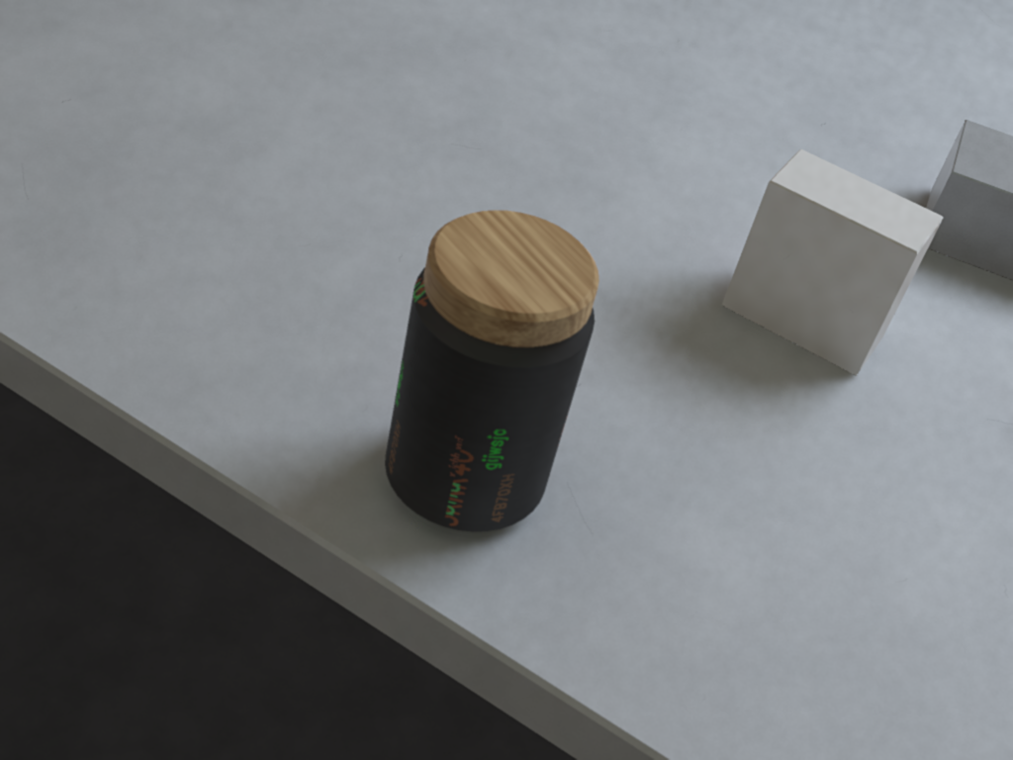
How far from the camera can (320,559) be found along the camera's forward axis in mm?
492

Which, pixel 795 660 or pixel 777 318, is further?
pixel 777 318

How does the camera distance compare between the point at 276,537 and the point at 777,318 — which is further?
the point at 777,318

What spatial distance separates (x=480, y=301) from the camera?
42.7cm

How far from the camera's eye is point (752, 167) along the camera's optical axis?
28.73 inches

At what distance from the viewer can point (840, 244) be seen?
0.581m

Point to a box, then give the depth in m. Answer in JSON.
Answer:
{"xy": [829, 259], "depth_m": 0.588}

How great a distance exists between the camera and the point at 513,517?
0.497 m

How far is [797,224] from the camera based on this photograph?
23.10 inches

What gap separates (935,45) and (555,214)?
1.224 feet

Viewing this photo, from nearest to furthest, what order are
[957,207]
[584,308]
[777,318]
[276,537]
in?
[584,308] → [276,537] → [777,318] → [957,207]

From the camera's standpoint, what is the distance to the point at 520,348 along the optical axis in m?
0.437

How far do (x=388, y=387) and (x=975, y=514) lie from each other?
25.6cm

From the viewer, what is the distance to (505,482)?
1.569ft

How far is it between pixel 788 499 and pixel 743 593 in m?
0.059

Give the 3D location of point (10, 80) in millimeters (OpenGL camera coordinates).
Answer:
(-251, 151, -662)

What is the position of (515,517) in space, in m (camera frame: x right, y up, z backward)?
(0.004, -0.052, -0.498)

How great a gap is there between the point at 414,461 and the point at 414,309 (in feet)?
0.202
